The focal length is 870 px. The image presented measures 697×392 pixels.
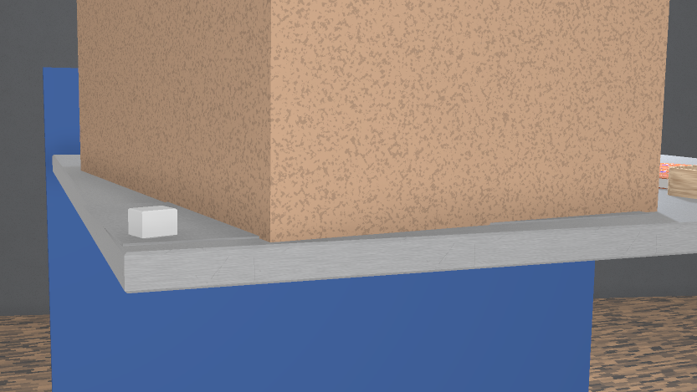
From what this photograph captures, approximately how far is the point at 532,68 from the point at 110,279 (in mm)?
946

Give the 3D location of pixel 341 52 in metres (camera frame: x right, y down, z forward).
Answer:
(-0.005, -0.105, 0.638)

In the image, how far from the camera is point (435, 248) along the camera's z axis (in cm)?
66.6

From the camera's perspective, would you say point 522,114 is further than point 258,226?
Yes

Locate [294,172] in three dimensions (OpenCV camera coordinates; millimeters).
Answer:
(-39, -17, 630)

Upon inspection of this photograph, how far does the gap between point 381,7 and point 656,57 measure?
298 mm

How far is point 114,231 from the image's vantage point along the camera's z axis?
0.656 m

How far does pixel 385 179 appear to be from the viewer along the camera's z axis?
0.669 metres

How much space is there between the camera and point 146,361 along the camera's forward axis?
1495 mm

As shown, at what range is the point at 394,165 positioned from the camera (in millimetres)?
672

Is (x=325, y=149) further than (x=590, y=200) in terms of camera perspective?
No

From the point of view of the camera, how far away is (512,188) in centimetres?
73.2

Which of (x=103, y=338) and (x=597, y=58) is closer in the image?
(x=597, y=58)

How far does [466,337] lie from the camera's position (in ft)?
5.660

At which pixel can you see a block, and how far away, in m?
[152,221], 0.624 m

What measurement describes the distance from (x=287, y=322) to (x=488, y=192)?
0.921 metres

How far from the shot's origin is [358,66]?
64.6 centimetres

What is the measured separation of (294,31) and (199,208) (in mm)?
207
